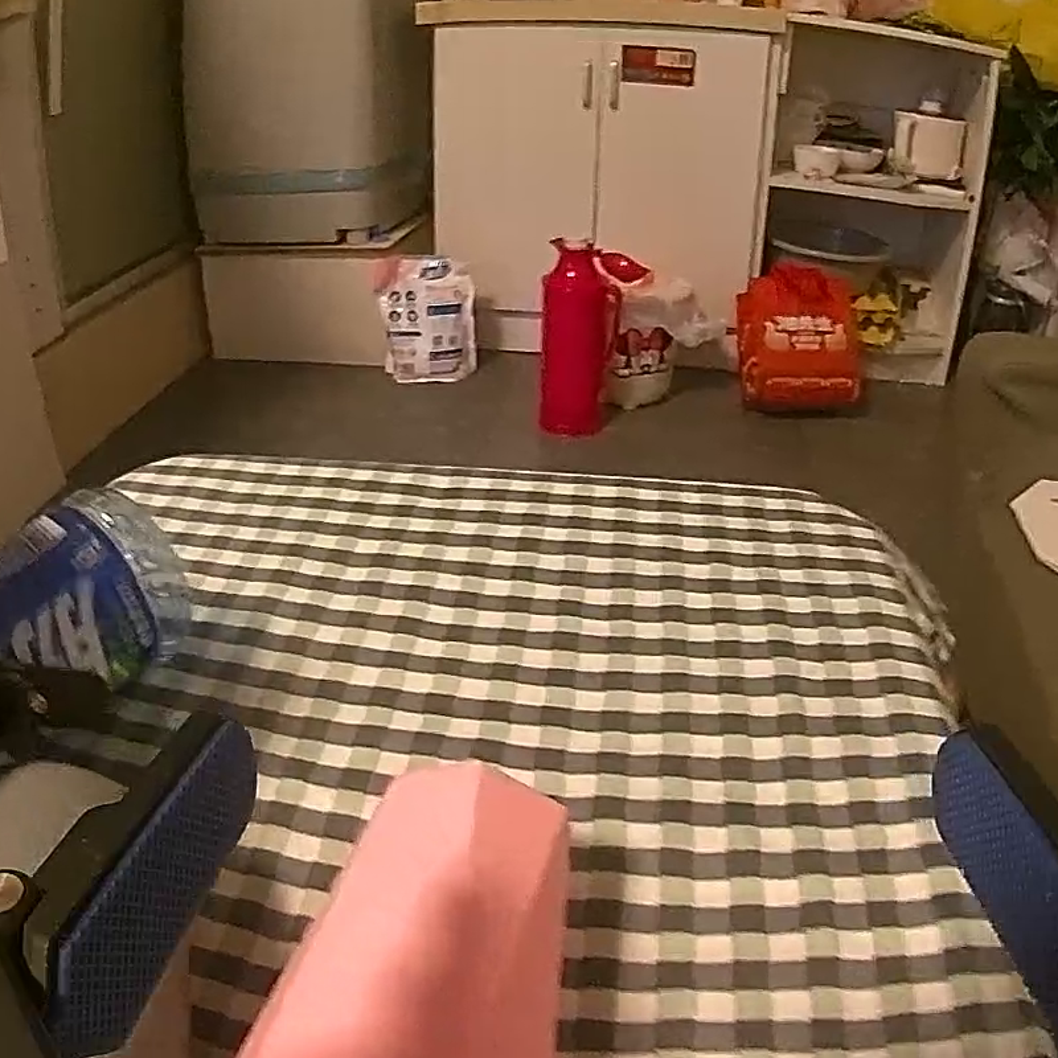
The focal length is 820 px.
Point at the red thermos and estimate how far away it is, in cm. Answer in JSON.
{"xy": [575, 339], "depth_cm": 141.7}
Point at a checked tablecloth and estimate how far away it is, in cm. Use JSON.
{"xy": [704, 656], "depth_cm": 29.6}
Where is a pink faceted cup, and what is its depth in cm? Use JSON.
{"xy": [421, 972], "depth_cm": 13.4}
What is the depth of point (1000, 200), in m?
1.701
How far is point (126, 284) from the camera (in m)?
1.465
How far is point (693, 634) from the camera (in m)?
0.307
